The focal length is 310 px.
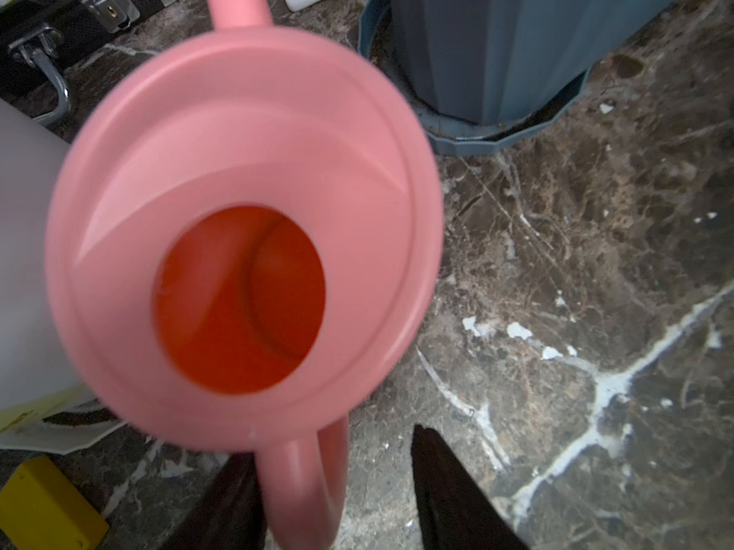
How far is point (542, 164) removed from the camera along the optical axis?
0.19 metres

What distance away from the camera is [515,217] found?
0.608ft

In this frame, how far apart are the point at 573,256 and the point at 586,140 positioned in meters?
0.07

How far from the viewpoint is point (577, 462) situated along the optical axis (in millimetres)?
169

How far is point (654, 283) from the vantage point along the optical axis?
0.592 ft

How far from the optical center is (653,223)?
18.4 centimetres

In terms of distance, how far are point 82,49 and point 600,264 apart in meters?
0.36

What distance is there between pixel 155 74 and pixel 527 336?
0.620 ft

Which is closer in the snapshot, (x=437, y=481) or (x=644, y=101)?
(x=437, y=481)

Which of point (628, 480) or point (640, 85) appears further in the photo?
point (640, 85)

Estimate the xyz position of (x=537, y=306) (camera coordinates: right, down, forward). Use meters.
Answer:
(0.093, 0.016, 0.179)

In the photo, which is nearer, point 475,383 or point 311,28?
point 475,383

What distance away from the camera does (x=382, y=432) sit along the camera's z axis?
0.17 metres

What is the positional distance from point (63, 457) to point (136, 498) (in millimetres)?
52

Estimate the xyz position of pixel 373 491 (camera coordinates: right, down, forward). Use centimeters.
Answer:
(0.3, 10.7, 16.6)

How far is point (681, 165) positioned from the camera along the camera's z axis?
0.618 feet

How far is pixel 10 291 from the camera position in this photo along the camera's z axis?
9.6 cm
